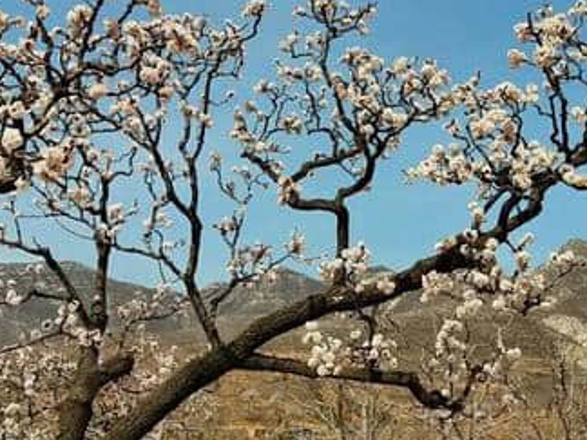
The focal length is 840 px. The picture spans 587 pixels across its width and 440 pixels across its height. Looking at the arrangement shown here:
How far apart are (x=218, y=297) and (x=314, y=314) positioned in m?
1.60

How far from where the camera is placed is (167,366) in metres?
16.3

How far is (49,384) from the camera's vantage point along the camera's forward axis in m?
17.5

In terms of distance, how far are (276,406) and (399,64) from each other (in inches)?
1997

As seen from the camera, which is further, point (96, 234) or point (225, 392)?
point (225, 392)

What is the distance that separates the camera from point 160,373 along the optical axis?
16236 millimetres

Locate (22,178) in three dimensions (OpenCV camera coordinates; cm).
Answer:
(-234, -36, 748)

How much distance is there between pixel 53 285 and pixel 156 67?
21.4 ft

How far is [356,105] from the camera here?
37.7 ft

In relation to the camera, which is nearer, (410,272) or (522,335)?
(410,272)

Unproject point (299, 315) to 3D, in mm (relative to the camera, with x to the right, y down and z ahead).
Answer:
(88, 1220, 10669)

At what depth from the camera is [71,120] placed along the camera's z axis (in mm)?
10622

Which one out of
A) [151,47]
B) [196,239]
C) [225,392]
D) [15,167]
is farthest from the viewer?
[225,392]

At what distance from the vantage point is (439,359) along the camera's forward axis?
1168 cm

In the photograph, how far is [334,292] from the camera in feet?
34.5

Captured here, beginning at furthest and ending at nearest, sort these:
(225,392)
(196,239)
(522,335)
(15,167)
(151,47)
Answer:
(225,392) > (522,335) > (196,239) > (151,47) > (15,167)

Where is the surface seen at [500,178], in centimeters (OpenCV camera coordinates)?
(254, -51, 1014)

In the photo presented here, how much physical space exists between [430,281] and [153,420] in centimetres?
383

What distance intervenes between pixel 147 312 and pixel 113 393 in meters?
6.09

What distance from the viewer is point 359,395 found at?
22.7 meters

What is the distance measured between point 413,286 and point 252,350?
7.25ft

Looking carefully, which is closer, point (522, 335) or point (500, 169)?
point (500, 169)

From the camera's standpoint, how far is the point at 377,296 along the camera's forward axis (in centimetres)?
1030
